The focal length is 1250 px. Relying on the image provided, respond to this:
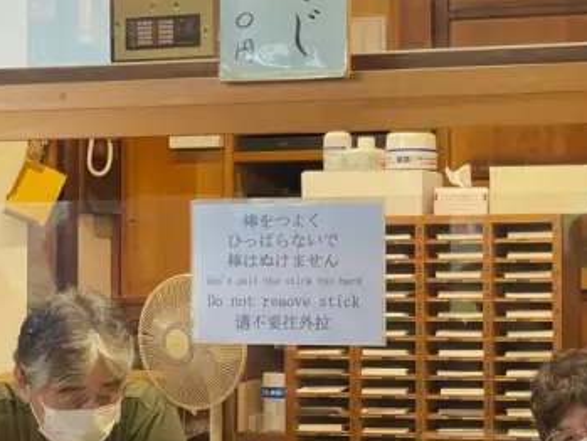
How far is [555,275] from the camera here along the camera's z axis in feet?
5.34

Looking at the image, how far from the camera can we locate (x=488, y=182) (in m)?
1.67

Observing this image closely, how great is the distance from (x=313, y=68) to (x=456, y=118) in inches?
7.0

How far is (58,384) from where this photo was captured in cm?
171

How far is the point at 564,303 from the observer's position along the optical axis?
1664mm

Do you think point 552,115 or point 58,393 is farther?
point 58,393

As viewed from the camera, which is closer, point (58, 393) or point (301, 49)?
point (301, 49)

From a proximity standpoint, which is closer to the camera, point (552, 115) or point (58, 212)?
point (552, 115)

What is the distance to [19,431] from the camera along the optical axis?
168 centimetres

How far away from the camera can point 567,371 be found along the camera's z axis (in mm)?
1595

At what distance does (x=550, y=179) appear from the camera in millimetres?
1638

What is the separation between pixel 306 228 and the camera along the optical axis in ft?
4.77

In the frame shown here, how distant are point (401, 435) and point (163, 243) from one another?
40cm

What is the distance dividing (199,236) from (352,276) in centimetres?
20

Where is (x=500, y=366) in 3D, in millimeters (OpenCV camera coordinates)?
(275, 193, 1651)

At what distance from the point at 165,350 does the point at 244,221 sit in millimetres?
237

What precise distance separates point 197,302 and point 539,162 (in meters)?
0.49

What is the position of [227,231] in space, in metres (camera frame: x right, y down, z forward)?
(-0.08, 0.01, 1.50)

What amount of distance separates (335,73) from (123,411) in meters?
0.57

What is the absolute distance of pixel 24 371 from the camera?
66.5 inches

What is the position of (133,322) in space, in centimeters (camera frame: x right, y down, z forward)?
(-21, 14, 166)
